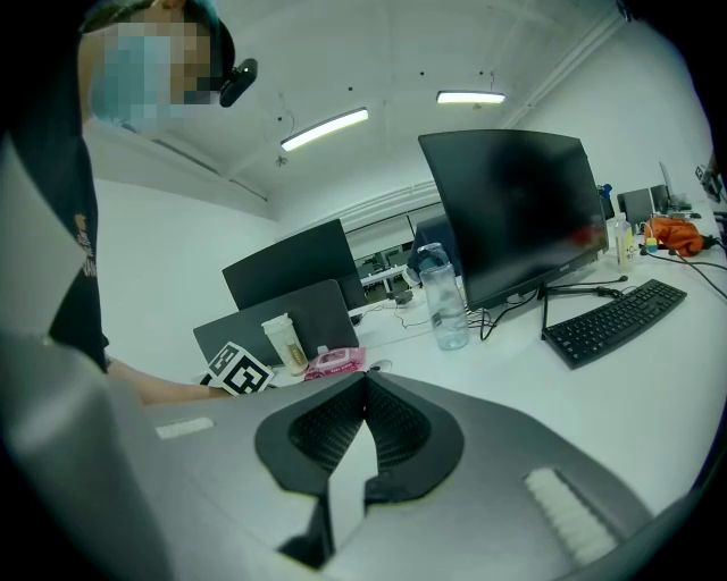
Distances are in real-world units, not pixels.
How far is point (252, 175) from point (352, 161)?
1922 mm

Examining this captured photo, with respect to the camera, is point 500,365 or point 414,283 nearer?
point 500,365

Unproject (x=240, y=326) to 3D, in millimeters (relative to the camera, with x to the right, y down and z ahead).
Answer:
(-486, 152, 565)

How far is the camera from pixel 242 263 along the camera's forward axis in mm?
659

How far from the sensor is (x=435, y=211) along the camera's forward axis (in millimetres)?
3231

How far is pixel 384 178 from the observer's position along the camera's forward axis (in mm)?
2836

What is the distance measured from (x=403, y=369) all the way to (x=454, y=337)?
5.62 inches

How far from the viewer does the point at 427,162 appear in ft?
0.899

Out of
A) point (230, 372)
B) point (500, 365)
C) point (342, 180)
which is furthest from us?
point (342, 180)

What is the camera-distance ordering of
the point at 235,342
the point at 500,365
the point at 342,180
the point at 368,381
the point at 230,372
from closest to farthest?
the point at 368,381
the point at 230,372
the point at 500,365
the point at 235,342
the point at 342,180

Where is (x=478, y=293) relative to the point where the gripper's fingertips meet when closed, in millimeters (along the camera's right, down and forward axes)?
(235, -40, 205)

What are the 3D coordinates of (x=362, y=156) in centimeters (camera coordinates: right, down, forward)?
(-6.5, -251.6, 281.6)

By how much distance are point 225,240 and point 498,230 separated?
111.02 inches

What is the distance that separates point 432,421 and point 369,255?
12.118ft

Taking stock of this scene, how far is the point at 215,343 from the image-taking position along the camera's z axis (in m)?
0.602

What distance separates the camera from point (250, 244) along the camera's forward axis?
2414 mm

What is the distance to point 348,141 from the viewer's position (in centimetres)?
247.8

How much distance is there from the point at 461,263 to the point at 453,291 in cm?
7.8

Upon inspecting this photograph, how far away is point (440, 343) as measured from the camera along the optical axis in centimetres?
39.6

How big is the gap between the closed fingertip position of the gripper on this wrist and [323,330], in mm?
445

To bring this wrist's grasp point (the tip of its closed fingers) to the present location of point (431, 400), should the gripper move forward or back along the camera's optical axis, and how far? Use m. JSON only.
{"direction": "back", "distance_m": 0.037}

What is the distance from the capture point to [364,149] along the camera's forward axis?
9.136ft

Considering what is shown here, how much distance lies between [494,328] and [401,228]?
11.204 ft

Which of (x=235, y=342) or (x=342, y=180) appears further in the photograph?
(x=342, y=180)

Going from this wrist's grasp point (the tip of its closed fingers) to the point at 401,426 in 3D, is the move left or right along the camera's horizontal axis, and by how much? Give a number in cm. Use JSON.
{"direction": "right", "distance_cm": 2.4}

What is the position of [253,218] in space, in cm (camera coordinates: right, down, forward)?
(-204.3, -124.9, 266.8)

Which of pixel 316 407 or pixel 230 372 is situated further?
pixel 230 372
